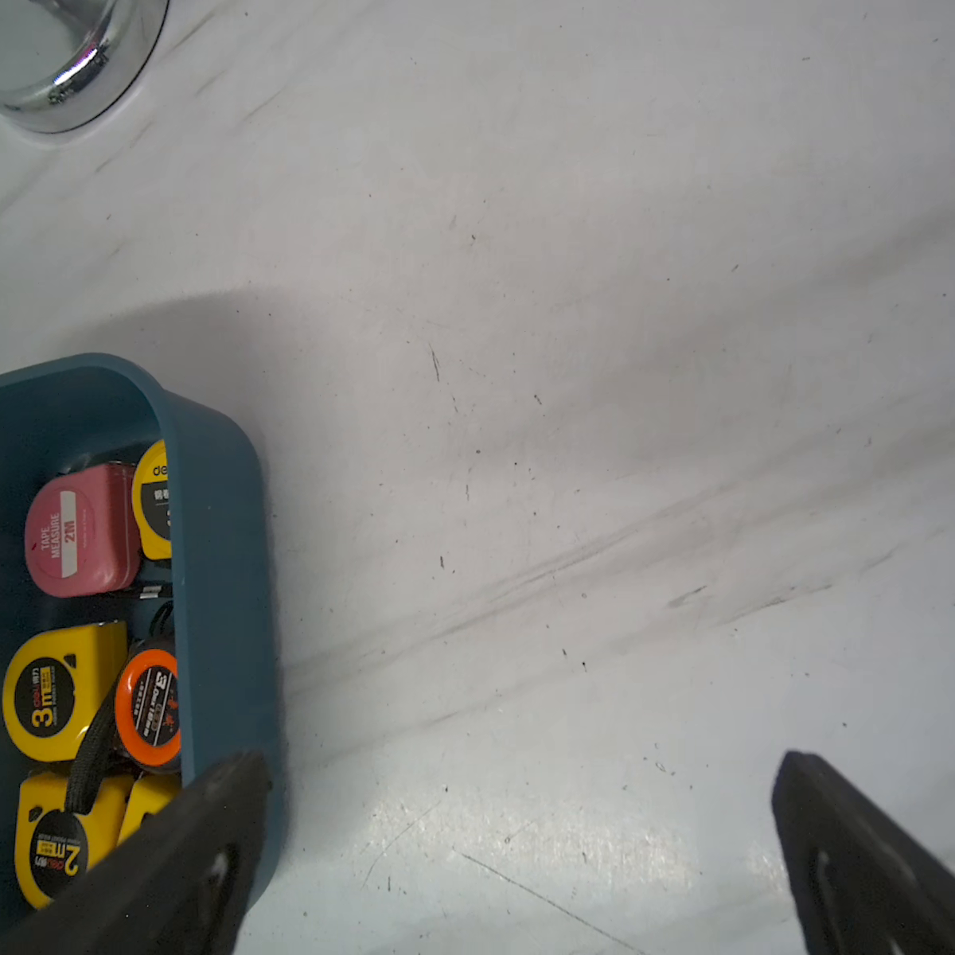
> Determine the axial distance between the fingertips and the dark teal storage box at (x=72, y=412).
187 mm
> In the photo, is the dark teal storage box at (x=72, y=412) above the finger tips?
Yes
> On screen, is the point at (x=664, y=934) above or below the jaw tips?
Below
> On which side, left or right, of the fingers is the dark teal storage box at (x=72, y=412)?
Left
